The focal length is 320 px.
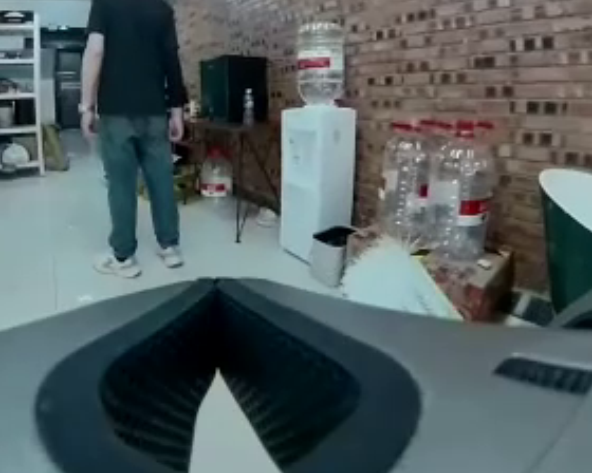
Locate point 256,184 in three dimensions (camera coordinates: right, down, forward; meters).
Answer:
(-0.317, -0.421, 2.680)

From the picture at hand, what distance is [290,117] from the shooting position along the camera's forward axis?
165.8 centimetres

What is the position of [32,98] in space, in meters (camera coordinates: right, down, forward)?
(-3.185, -1.480, 2.786)

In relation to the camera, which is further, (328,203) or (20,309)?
(328,203)

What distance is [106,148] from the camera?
1311mm

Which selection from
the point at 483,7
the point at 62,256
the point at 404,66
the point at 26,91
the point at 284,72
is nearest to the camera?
the point at 483,7

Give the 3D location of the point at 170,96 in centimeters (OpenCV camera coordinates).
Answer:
(-61.7, -68.2, 140.3)

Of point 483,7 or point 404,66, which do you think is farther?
point 404,66

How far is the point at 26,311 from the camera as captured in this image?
1.181 metres

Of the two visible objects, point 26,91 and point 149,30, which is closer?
point 149,30

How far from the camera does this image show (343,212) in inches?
72.53

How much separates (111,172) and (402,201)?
4.494ft

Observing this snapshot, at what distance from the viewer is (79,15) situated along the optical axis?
3.459 meters

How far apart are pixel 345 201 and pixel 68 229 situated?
1881 mm

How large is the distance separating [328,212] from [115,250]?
3.714ft

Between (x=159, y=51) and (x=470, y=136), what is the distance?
1396 mm

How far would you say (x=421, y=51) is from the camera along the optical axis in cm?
136.0

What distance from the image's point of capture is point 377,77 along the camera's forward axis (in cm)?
158.4

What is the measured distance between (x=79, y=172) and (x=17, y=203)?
132.1cm

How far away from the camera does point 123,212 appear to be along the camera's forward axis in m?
1.459

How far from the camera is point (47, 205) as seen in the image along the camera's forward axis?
229.3cm

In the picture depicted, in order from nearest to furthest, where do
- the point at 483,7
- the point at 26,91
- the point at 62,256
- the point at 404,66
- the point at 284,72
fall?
the point at 483,7 → the point at 404,66 → the point at 62,256 → the point at 284,72 → the point at 26,91

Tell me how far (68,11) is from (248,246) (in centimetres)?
489.4
